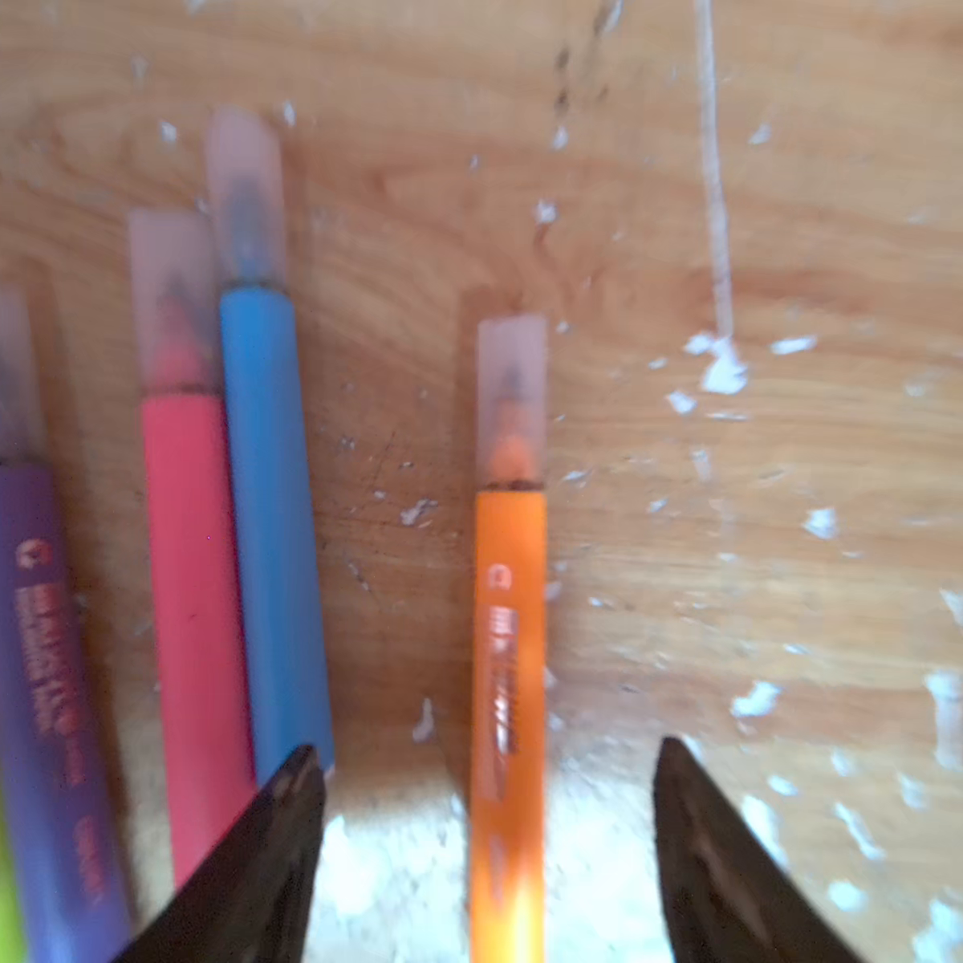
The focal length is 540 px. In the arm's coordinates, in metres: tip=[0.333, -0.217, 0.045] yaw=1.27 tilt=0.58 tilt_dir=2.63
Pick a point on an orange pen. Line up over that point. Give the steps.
Orange pen: pixel (509, 634)
Spot straight below the gripper: (453, 714)
Gap right in the picture ~ 0.010 m
Gap up in the picture ~ 0.019 m
Picture right, in the arm's axes = (cos(yaw), sin(yaw)) = (cos(1.27), sin(1.27)) = (0.296, 0.955)
Picture up, in the arm's axes = (-sin(yaw), cos(yaw)) = (-0.955, 0.296)
Move = gap right * picture right + gap up * picture up = 0.010 * (0.296, 0.955) + 0.019 * (-0.955, 0.296) = (-0.015, 0.015) m
Target = tip + move = (0.333, -0.217) + (-0.015, 0.015) = (0.318, -0.202) m
Distance to move = sqrt((-0.015)**2 + 0.015**2) = 0.021 m
Lined up before moving (within 0.02 m)? 0.021 >= 0.02, so no
